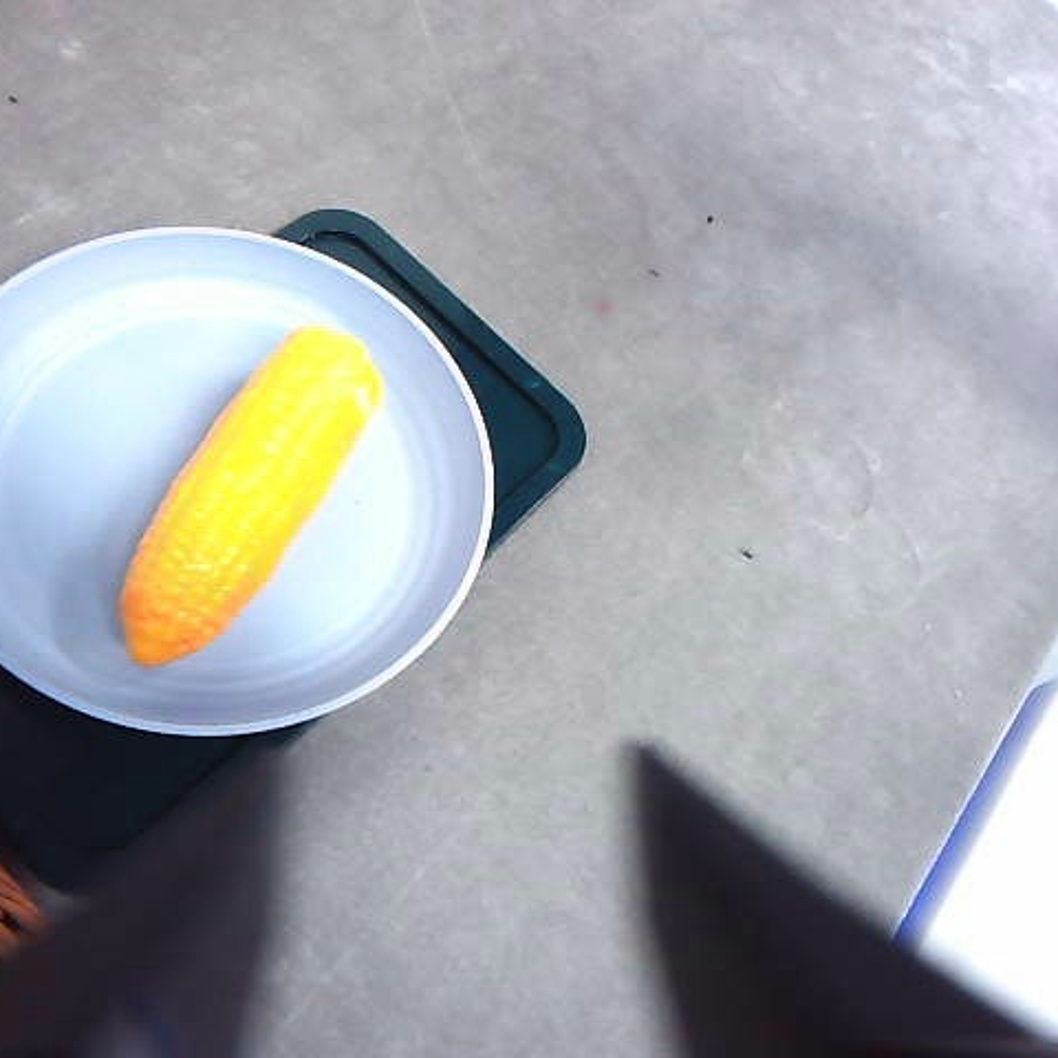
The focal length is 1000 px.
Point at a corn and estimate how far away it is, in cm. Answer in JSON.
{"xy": [239, 501], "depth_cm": 33.7}
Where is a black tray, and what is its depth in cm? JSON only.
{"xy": [62, 787], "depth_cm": 32.5}
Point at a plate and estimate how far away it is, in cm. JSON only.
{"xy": [69, 397], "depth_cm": 37.7}
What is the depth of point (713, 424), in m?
0.46
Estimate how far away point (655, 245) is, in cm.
50.1
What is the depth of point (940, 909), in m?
0.38
